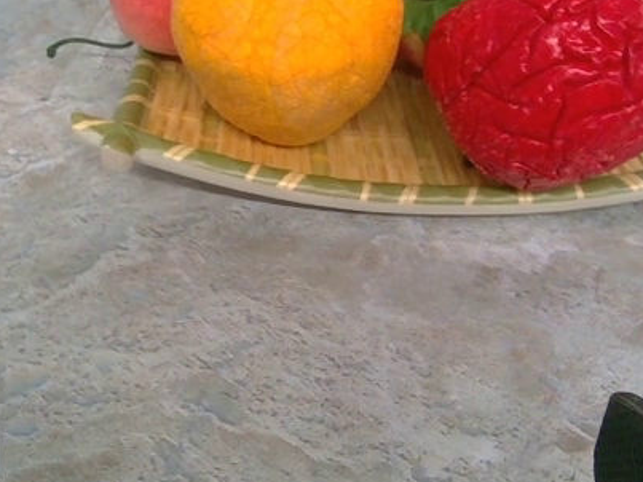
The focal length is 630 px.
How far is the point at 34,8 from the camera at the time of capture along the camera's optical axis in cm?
26.5

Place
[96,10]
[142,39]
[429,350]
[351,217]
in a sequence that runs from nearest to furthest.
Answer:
[429,350] < [351,217] < [142,39] < [96,10]

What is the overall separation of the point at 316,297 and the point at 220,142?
0.058m

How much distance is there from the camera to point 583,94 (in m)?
0.147

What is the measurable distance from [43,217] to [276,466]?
0.103 metres

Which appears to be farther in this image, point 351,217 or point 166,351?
point 351,217

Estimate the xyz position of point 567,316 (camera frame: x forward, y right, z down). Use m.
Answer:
(0.173, 0.066, 0.020)

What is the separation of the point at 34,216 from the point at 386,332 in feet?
0.361

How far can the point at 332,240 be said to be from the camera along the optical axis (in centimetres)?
18.6

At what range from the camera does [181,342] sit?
0.523 ft

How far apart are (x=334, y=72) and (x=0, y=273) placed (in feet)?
0.351

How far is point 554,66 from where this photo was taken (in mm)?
146

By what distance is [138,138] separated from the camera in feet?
0.554

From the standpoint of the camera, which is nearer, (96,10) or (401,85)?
(401,85)

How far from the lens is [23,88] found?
0.741 feet

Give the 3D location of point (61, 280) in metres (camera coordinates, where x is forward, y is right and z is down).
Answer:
(0.169, -0.072, 0.011)

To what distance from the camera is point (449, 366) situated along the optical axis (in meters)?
0.160

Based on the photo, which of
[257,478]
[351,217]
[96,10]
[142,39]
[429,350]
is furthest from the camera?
[96,10]

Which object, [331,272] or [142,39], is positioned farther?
[142,39]

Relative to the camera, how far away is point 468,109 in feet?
0.533

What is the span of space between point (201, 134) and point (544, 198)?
105 millimetres

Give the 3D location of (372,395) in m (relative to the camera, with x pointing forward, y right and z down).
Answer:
(0.153, 0.012, 0.037)
